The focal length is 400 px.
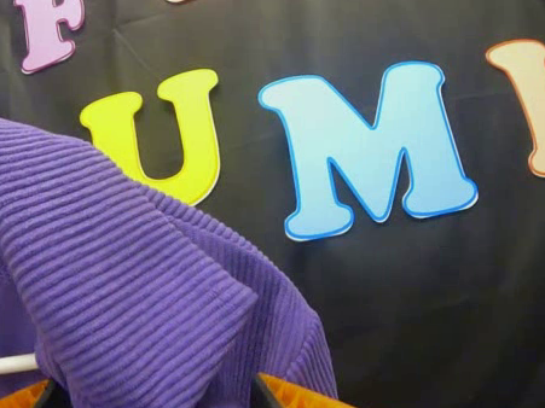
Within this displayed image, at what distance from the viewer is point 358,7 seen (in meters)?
0.649

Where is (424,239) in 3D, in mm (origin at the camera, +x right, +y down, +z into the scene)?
(265, 65, 625)

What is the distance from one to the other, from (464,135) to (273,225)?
1.279 ft

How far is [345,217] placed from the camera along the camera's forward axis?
64.0cm

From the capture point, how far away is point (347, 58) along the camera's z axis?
651 millimetres

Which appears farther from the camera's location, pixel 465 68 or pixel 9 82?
pixel 9 82

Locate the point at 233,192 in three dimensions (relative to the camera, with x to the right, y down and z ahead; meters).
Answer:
(-0.067, -0.023, 0.674)

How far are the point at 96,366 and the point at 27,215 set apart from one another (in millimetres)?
48

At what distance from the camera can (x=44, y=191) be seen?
9.0 cm

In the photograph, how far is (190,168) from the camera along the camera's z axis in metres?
0.690

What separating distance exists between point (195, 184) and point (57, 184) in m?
0.600

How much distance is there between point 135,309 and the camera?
0.093 m

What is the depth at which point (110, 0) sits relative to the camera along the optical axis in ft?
2.420

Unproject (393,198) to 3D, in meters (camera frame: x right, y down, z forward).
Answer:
(0.206, -0.010, 0.633)

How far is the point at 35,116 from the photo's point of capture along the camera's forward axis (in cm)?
76.3

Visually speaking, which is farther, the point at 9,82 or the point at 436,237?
the point at 9,82

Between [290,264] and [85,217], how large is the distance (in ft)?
1.894

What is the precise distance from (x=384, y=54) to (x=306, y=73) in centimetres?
15.5

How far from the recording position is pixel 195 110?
0.691 meters

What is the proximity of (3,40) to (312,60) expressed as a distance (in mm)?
831
